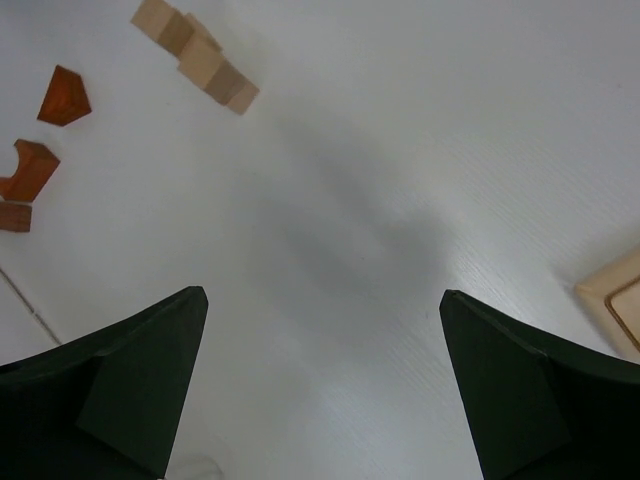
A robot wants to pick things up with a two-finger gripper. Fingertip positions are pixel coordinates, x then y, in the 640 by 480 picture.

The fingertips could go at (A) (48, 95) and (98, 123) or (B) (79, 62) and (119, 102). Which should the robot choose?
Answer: A

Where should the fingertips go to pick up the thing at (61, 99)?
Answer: [[55, 136], [82, 65]]

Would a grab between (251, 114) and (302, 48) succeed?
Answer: No

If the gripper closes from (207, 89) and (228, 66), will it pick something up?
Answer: No

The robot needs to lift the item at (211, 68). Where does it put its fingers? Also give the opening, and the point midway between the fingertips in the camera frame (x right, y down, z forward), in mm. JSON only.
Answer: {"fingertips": [[190, 111], [246, 43]], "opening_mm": 74, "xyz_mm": [-93, -142, 332]}

